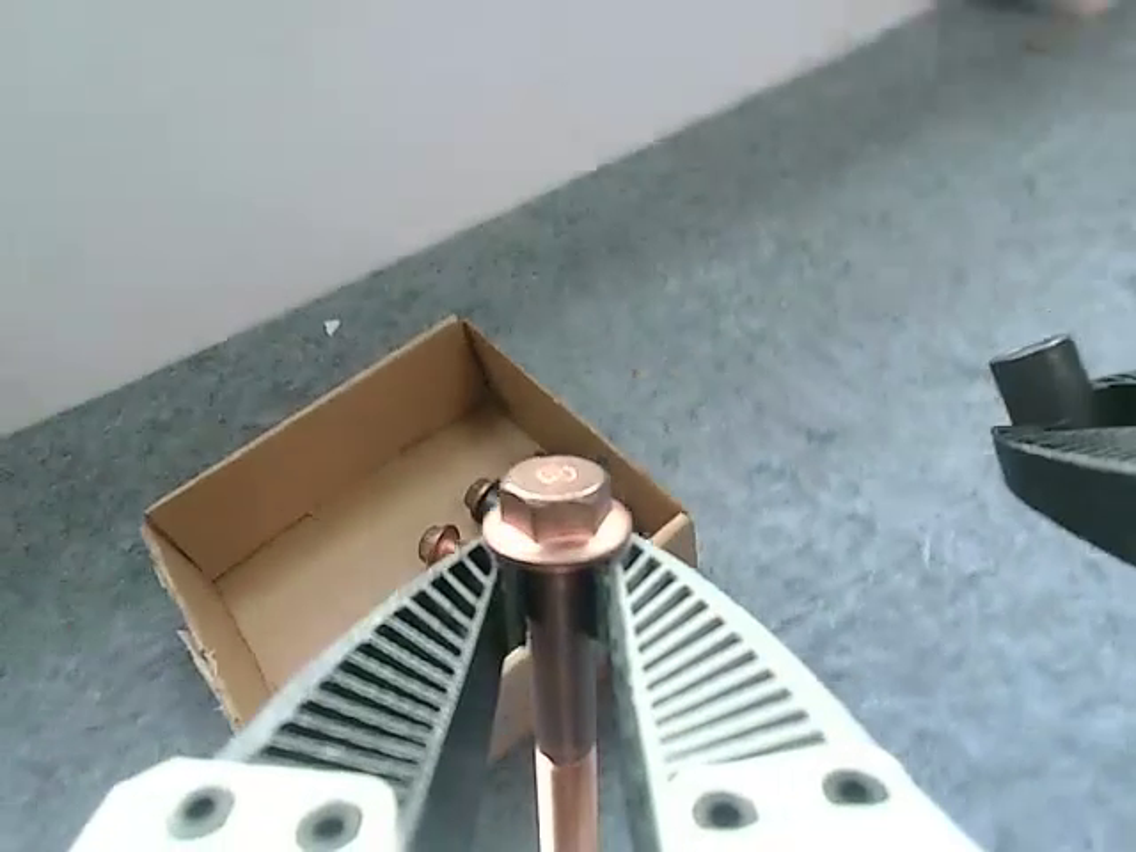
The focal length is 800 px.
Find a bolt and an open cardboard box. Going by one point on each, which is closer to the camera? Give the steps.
Bolt: pixel (556, 515), depth: about 11.1 cm
Open cardboard box: pixel (322, 453), depth: about 34.1 cm
Compare the depths: 11.1 < 34.1
Closer: bolt
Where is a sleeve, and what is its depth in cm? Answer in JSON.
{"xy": [1046, 377], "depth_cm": 18.2}
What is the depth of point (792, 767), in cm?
7.7
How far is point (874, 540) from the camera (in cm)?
30.6
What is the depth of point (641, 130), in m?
0.494
